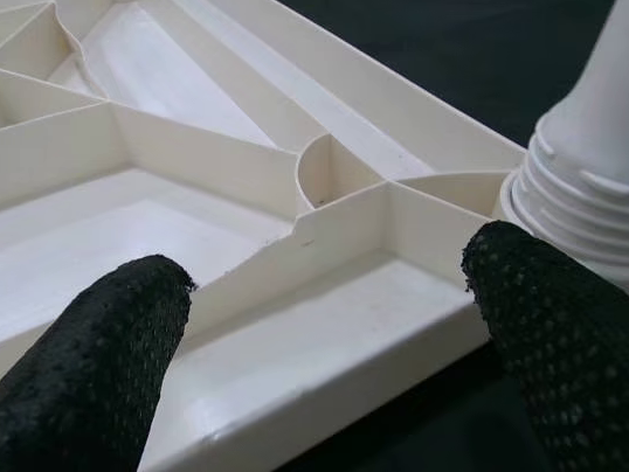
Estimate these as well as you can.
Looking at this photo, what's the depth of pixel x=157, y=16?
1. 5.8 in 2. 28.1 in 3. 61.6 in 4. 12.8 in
4.
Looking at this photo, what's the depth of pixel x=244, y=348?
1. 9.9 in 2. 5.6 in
2.
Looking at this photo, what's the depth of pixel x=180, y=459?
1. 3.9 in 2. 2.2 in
1.
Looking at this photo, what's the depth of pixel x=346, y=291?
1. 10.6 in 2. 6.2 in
2.
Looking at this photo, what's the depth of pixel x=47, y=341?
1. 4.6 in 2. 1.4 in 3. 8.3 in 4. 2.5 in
4.
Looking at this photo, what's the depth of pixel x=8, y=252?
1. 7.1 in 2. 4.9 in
1.
